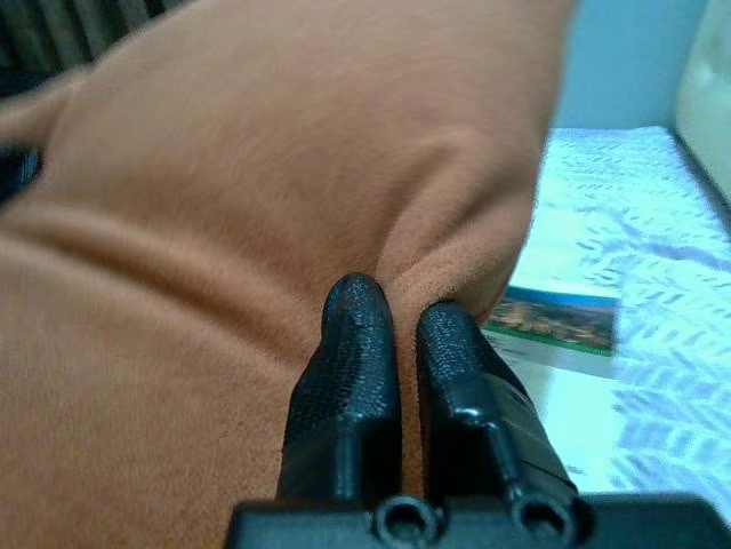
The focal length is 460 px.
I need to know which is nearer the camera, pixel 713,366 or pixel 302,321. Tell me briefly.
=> That's pixel 302,321.
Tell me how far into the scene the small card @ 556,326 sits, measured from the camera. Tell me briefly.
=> It's 0.520 m away.
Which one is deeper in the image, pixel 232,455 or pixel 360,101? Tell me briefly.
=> Farther: pixel 360,101
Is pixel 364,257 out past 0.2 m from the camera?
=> Nope
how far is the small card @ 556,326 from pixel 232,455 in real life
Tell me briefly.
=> 0.495 m or so.
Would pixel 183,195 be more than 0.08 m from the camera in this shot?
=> Yep
